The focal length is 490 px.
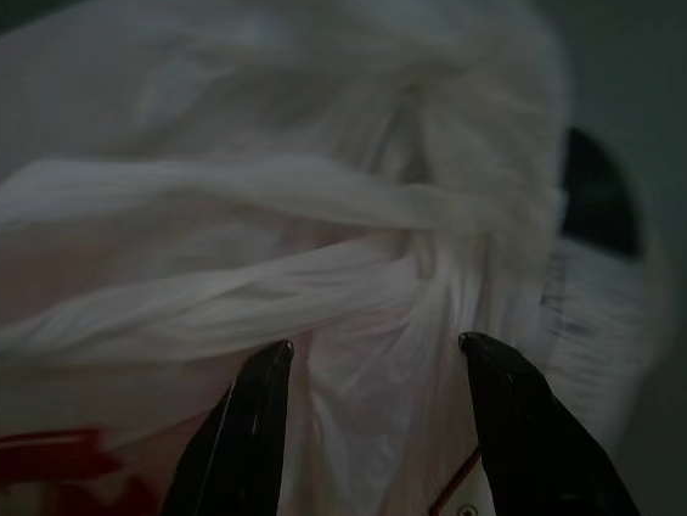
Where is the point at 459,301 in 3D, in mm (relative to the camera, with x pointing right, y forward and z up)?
(31, 134, -12)

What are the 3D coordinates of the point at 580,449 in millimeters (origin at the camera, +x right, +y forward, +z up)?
(36, 76, -29)

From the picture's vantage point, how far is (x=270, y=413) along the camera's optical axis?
0.087 metres

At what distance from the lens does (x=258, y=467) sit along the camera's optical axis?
7.5 centimetres

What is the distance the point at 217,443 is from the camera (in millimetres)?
77

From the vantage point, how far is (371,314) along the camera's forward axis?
0.422ft

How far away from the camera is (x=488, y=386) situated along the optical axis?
0.317 feet

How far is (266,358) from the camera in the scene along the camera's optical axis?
99mm

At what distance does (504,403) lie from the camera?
0.088 m

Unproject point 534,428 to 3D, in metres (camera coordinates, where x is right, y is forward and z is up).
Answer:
(0.031, 0.079, -0.027)

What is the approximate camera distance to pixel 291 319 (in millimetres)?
124

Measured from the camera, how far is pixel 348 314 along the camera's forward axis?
12.7 cm
